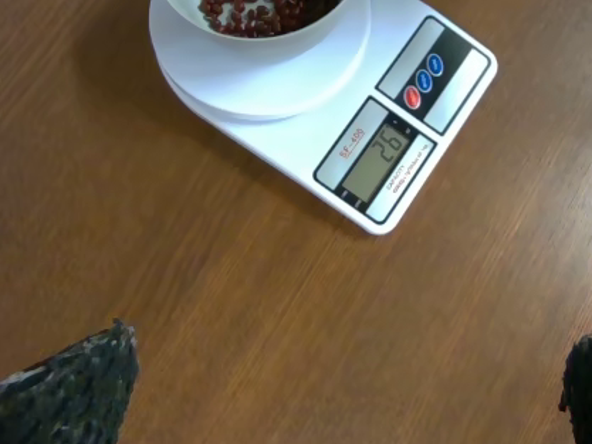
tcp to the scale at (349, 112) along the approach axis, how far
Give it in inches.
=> 8.8
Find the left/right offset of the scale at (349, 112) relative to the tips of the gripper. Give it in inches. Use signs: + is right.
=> -0.2
